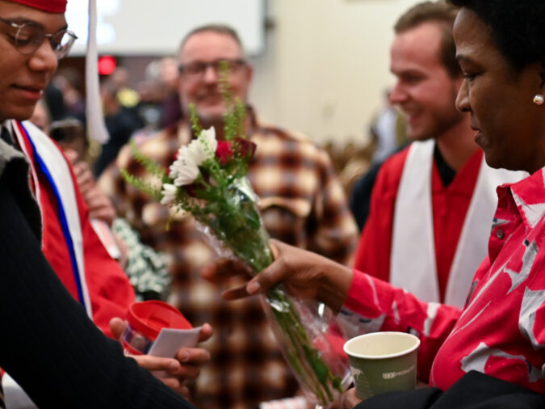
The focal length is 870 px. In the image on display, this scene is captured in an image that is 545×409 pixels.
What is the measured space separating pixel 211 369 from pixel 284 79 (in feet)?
29.4

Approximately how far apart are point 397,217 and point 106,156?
133 inches

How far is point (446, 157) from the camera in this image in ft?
8.69

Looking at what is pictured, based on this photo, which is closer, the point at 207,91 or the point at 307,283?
the point at 307,283

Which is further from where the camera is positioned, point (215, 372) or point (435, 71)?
point (215, 372)

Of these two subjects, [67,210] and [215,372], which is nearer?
[67,210]

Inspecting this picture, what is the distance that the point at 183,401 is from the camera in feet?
3.90

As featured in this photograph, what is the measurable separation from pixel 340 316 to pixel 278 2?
10.1m

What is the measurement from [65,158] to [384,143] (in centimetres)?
730

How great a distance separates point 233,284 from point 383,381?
24.2 inches

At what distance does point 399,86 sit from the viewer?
2.70 m

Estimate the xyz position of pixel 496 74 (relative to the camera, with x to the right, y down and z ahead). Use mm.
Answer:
(347, -202, 1385)

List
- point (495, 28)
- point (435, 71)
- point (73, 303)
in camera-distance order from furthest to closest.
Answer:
point (435, 71)
point (495, 28)
point (73, 303)

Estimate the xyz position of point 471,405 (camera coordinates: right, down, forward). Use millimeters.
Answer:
(265, 268, 1204)

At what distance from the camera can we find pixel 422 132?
2.63 m

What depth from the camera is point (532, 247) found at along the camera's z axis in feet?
4.12

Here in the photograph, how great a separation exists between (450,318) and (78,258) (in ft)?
2.80

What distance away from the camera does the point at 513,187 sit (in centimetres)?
139

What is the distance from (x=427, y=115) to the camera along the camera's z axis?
8.52 feet

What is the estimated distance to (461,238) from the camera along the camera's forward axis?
2.46m

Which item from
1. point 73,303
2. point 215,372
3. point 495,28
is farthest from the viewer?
point 215,372

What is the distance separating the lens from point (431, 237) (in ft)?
8.43

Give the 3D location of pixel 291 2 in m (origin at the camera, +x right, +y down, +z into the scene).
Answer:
(0.25, -2.68, 11.62)
